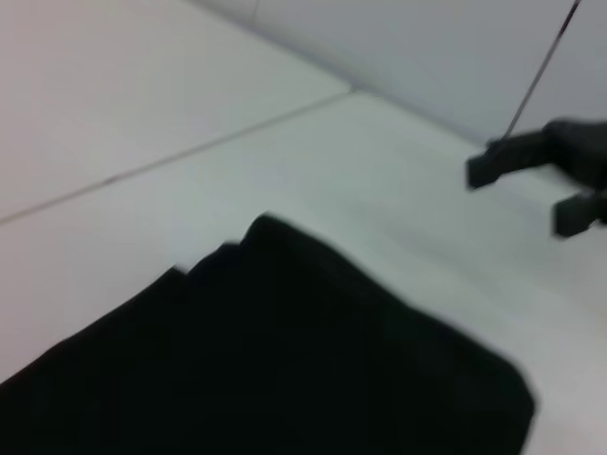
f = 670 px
The distance between the lens and point column 557, row 292 is five hundred seventy-seven millimetres.
From the viewpoint of this photo, point column 120, row 94 is six hundred twenty-four millimetres away.
The extra depth of point column 344, row 126 over point column 504, row 382 is three hundred eighteen millimetres.
The camera is separated from point column 509, row 294 by five hundred forty-seven millimetres.
The z-distance from the camera to point column 178, row 353 is three hundred sixty-seven millimetres.
